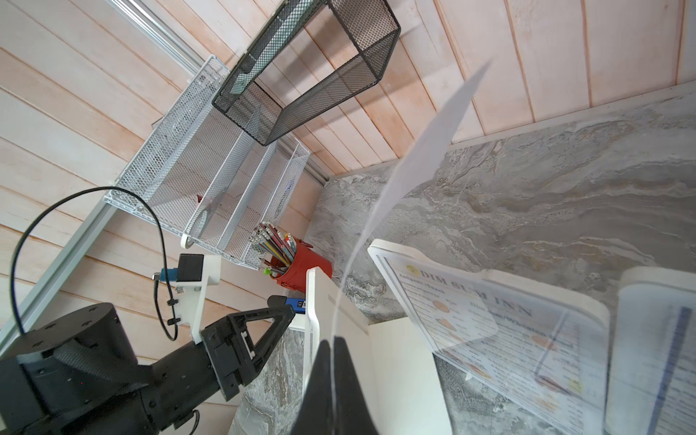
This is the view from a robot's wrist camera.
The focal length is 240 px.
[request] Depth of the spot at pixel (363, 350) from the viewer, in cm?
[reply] About 36.6 cm.
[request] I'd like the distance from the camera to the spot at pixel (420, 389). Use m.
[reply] About 0.346 m.
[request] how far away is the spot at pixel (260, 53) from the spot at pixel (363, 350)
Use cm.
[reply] About 44.4 cm.
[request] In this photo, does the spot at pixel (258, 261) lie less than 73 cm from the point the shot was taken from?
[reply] Yes.
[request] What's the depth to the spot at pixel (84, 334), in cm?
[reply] About 18.5 cm.
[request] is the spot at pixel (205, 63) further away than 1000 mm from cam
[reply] No.
